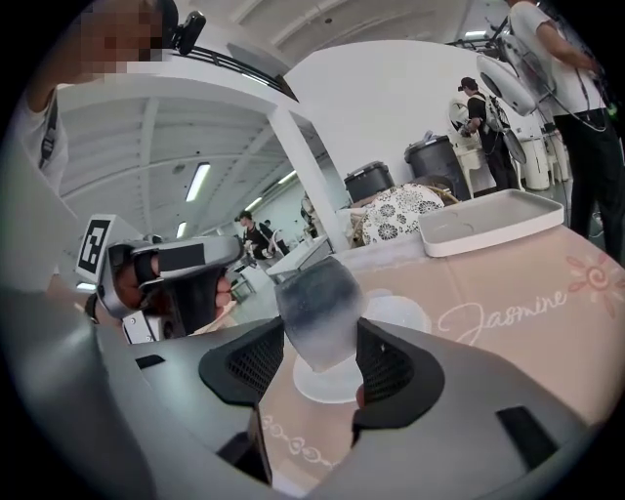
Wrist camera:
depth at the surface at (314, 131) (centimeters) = 253
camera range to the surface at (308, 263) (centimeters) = 141
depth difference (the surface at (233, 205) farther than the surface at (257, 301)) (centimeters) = 169
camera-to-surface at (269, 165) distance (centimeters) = 368
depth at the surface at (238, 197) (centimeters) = 447
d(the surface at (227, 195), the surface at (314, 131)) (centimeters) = 305
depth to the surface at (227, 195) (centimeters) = 384
